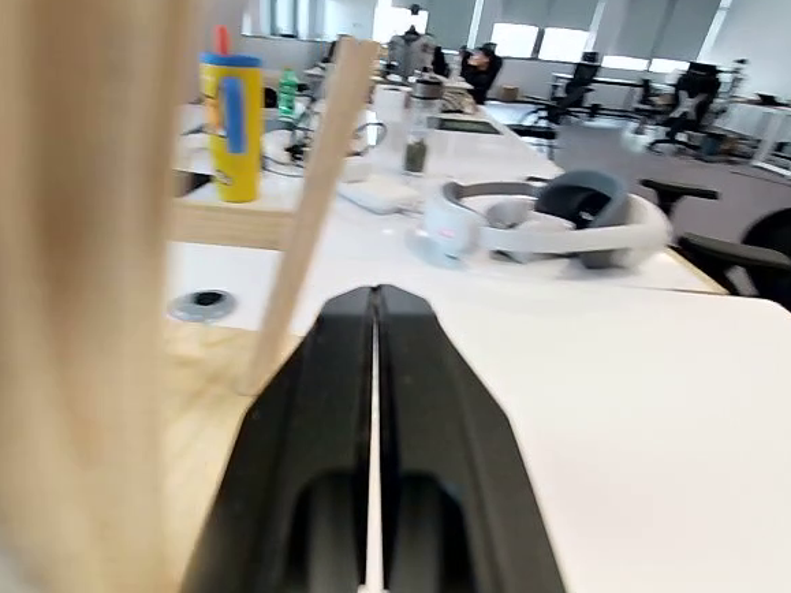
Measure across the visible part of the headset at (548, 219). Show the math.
Physical span ~ 29.1 cm
Opposite edges: (424, 219), (667, 219)
Span in pixels = 667 - 424 = 243 px
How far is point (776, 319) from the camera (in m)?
0.45
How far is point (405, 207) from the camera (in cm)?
68.7
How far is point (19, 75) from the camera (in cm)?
6.4
